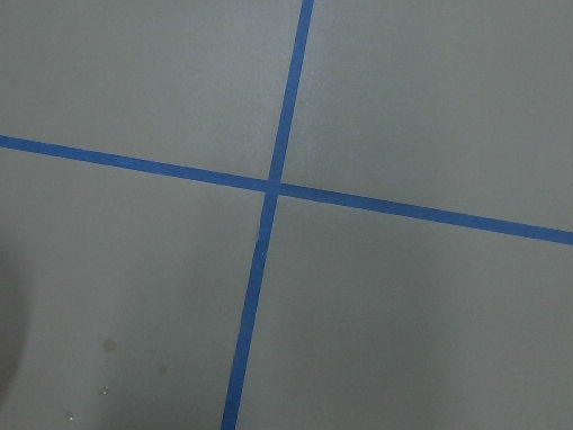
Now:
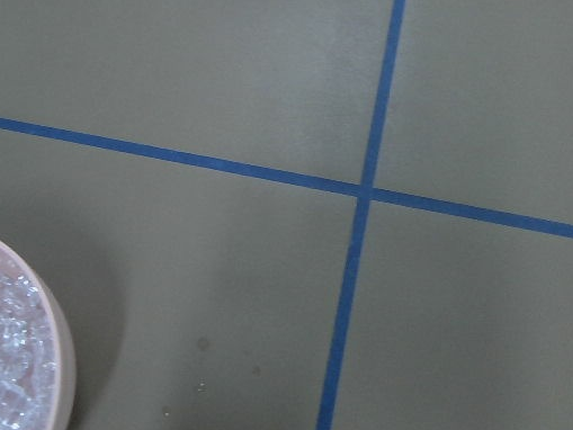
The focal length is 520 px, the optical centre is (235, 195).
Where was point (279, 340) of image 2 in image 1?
[186, 338]
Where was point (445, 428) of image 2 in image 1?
[348, 418]
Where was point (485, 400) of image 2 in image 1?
[387, 389]
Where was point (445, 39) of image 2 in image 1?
[351, 38]
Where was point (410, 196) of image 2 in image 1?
[316, 191]
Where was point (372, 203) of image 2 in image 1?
[279, 198]
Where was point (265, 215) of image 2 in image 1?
[173, 213]
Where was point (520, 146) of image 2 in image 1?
[421, 141]
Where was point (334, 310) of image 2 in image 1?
[242, 306]
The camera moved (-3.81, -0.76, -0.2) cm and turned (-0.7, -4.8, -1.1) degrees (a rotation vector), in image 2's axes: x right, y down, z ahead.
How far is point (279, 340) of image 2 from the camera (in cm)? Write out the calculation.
In image 1: (186, 338)
Lens distortion: small
Corrected for the turn = (186, 338) rotated by (0.7, 4.8, 1.1) degrees = (227, 330)
Shift in x = 227 - 279 = -52 px
Pixels from centre = 227 - 235 = -8 px
Depth = (focal length · move right - pixels from centre · move ahead) / shift = (520 · (-3.81) - (-8) · (-0.2)) / (-52) = (-1981.2 - 1.6) / (-52) = -1982.8 / (-52) = 38.1 cm
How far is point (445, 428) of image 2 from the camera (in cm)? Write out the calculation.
In image 1: (348, 418)
Lens distortion: small
Corrected for the turn = (348, 418) rotated by (0.7, 4.8, 1.1) degrees = (389, 418)
Shift in x = 389 - 445 = -56 px
Pixels from centre = 389 - 235 = 154 px
Depth = (focal length · move right - pixels from centre · move ahead) / shift = (520 · (-3.81) - 154 · (-0.2)) / (-56) = (-1981.2 - (-30.8)) / (-56) = -1950.4 / (-56) = 34.8 cm
